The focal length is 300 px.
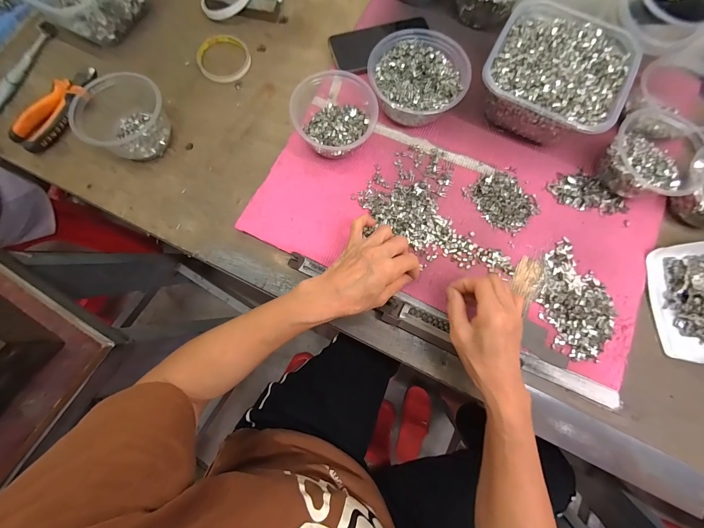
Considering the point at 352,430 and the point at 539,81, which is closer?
the point at 539,81

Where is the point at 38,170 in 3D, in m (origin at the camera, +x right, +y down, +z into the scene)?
(-0.449, -0.135, 0.432)

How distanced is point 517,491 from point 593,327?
0.700 feet

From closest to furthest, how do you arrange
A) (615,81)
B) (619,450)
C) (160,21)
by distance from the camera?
(619,450), (615,81), (160,21)

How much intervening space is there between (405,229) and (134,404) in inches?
13.78

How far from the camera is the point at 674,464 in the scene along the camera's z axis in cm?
35.3

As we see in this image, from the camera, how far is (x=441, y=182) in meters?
0.43

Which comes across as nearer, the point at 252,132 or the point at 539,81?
the point at 539,81

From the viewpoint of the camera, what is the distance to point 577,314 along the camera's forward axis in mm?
374

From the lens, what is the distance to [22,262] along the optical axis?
0.52 m

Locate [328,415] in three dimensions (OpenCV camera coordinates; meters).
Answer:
(-0.043, 0.278, 0.553)

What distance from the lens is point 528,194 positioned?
0.42 metres

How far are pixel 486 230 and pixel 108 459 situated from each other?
45.4cm

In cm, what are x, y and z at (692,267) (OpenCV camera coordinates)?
(44.1, 0.5, 39.1)

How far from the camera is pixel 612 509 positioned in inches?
29.00

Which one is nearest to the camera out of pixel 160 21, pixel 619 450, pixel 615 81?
pixel 619 450

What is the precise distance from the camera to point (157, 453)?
25.0cm

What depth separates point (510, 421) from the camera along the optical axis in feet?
0.96

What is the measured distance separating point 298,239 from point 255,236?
57mm

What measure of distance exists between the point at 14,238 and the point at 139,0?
58.8 centimetres

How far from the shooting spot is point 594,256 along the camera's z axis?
40.3 cm

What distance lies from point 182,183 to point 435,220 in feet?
1.19
